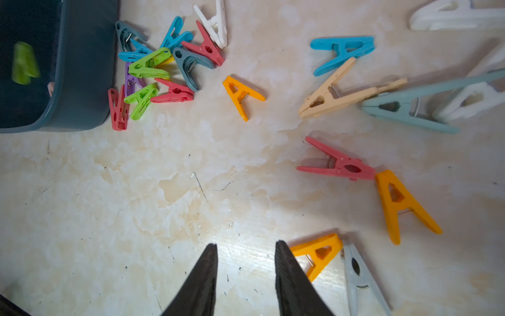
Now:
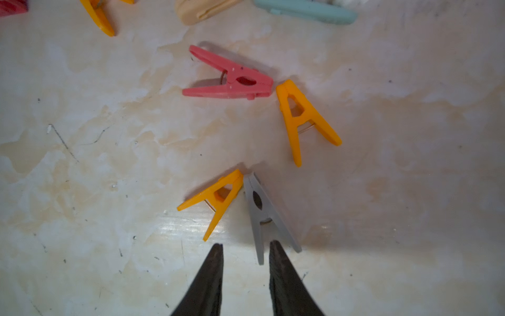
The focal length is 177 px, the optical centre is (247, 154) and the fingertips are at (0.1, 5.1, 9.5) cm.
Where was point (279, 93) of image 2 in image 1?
[380, 180]
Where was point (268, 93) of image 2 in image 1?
[370, 179]
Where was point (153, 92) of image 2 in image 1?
[270, 161]
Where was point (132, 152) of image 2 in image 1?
[248, 202]
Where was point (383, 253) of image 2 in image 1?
out of view
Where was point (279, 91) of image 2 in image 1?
[380, 179]
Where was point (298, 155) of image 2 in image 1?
[397, 235]
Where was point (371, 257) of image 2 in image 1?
out of view
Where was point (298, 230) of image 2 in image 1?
[391, 302]
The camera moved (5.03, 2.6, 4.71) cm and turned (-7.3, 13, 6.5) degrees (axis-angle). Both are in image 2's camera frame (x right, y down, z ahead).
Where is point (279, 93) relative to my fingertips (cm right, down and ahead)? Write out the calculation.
Match in image 1: (380, 180)
Lens distortion: small, but non-square pixels can throw off triangulation
Depth by eye ≈ 11.1 cm
Right of the camera ≈ 2.0 cm
Down from the camera ≈ -3.5 cm
Offset = (right, down, depth) - fingertips = (2.0, -3.5, 11.1) - (0.1, 5.1, 9.5) = (1.9, -8.6, 1.6) cm
Between the fingers? no
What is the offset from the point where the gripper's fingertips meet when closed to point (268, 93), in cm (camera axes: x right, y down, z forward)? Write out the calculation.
Match in image 1: (370, 179)
Lens distortion: small, but non-square pixels can throw off triangulation
Depth by eye ≈ 11.1 cm
Right of the camera ≈ 1.3 cm
Down from the camera ≈ -3.6 cm
Offset = (right, down, depth) - fingertips = (1.3, -3.6, 11.1) - (0.1, 5.1, 9.5) = (1.2, -8.7, 1.6) cm
Between the fingers? no
